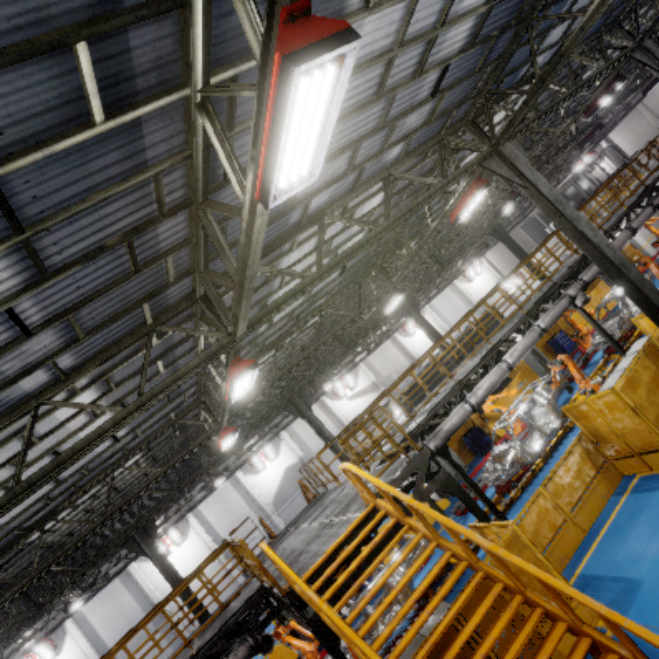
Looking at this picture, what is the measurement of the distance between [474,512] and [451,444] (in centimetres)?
1514

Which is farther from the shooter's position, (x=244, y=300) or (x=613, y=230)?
(x=613, y=230)

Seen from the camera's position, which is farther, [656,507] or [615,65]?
[615,65]

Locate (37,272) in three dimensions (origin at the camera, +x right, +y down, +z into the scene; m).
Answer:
(-3.06, -0.63, 5.87)

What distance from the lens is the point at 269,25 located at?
138 inches

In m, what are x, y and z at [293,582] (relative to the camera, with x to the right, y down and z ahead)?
(-0.55, 4.23, 9.39)

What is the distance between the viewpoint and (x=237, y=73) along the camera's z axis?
5.23 metres

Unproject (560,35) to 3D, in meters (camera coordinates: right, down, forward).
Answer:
(5.81, -7.39, 12.34)

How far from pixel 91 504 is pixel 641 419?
51.6ft

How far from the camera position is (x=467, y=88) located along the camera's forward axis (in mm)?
10694

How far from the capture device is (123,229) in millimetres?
6289

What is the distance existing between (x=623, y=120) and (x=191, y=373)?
42.2 metres

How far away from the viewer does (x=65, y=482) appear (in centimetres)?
1320

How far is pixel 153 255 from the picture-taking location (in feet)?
23.9

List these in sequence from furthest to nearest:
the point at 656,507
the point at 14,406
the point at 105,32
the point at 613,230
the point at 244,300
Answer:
the point at 613,230
the point at 656,507
the point at 14,406
the point at 244,300
the point at 105,32

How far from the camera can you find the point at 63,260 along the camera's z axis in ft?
19.7

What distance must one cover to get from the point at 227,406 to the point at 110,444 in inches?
113

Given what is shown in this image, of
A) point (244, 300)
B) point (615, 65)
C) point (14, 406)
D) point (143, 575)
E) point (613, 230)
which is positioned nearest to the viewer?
point (244, 300)

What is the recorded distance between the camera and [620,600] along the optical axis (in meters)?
9.71

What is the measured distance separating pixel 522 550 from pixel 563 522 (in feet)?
10.3

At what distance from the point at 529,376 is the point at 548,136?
39.5 ft

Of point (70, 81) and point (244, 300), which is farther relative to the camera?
point (244, 300)

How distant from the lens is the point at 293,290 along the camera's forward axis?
9.66 m
